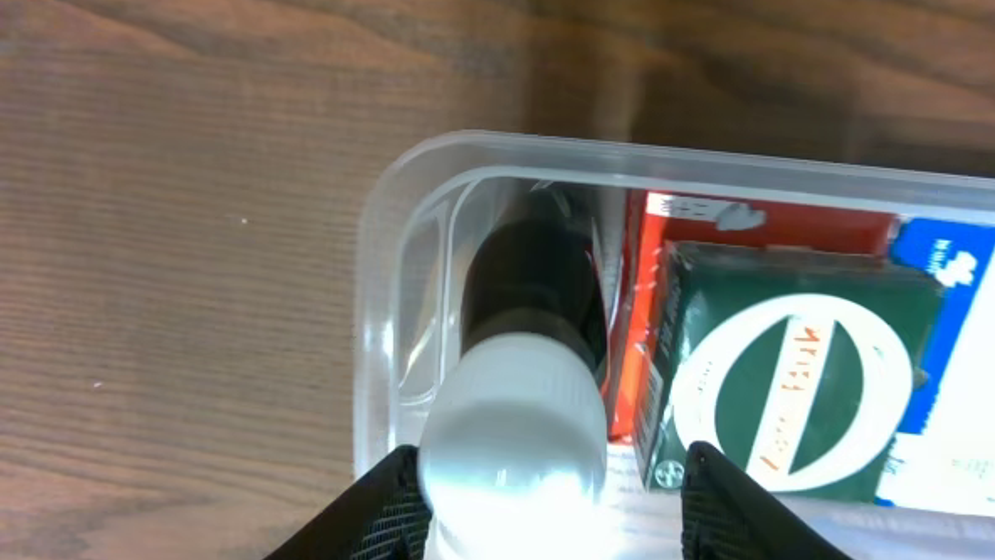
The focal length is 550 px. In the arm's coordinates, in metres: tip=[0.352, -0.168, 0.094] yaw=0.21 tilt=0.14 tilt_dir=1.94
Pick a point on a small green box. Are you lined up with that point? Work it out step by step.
Small green box: pixel (794, 333)
Where the gripper would land: (536, 471)
Gap right in the picture: about 0.059 m
Gap up in the picture: about 0.010 m
Picture right, in the arm's axes = (cos(yaw), sin(yaw)) = (cos(0.21), sin(0.21)) = (0.978, 0.208)
Picture up, in the arm's axes = (-sin(yaw), cos(yaw)) = (-0.208, 0.978)
Move = gap right * picture right + gap up * picture up = 0.059 * (0.978, 0.208) + 0.010 * (-0.208, 0.978) = (0.056, 0.022) m
New position = tip + move = (0.352, -0.168) + (0.056, 0.022) = (0.408, -0.146) m
Distance to move = sqrt(0.056^2 + 0.022^2) = 0.060 m
Lined up (within 0.02 m)? 0.060 >= 0.02, so no
